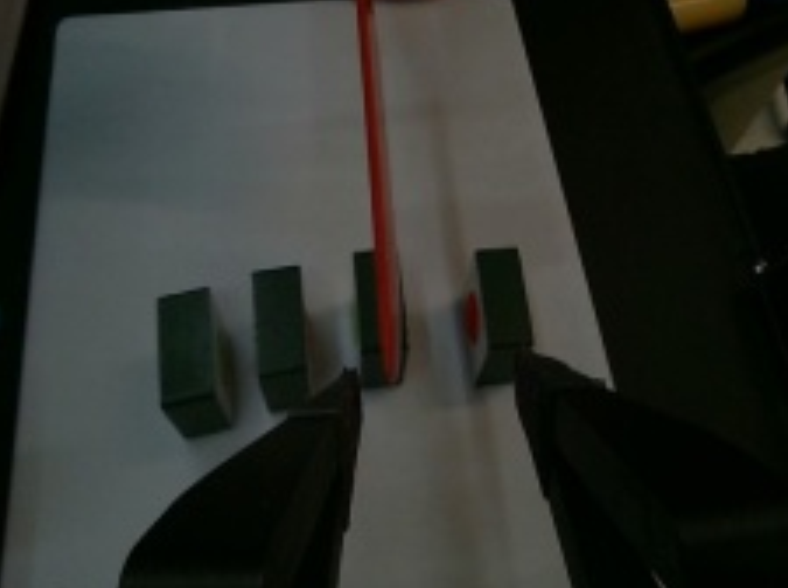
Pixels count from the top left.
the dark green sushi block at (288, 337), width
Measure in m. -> Around 0.017 m, I'd say.
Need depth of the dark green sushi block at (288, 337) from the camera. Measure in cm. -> Somewhere near 20.5 cm.
